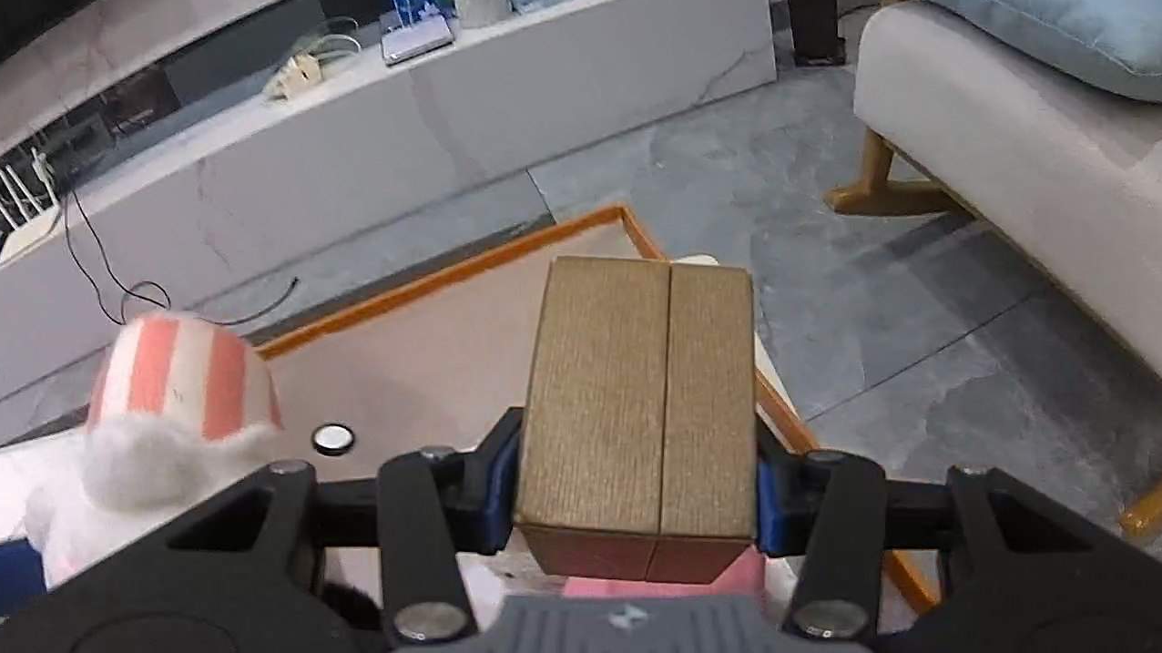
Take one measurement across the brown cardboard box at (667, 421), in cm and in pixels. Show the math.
True span: about 3.6 cm
Edge pixels: (527, 413), (753, 427)
Span in pixels = sqrt((753 - 527)^2 + (427 - 413)^2) = 226 px
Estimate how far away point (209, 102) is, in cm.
131.7
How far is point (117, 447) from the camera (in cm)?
10.7
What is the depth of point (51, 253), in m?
1.056
